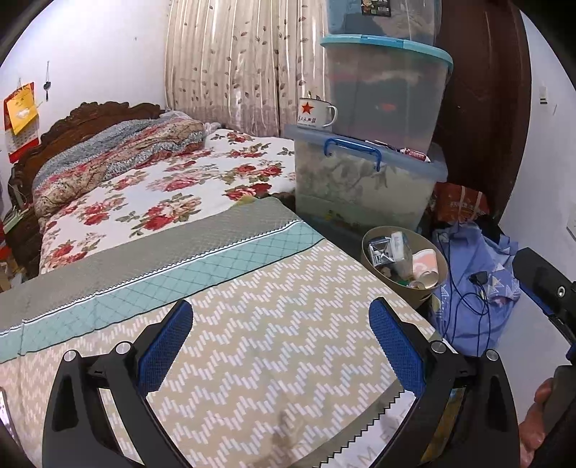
How far away does the paper cup at (x=425, y=268) sit from the point where this was shot in mm?
=> 415 millimetres
How far away does pixel (x=263, y=281) sit from the point where this was shot in mm?
=> 358 millimetres
How far away does the red-star enamel mug at (x=315, y=113) sit from the point where this was shot in mm?
=> 530 millimetres
How far away does the zigzag blanket at (x=288, y=342) sit from the point where this was shot in mm?
=> 267 millimetres
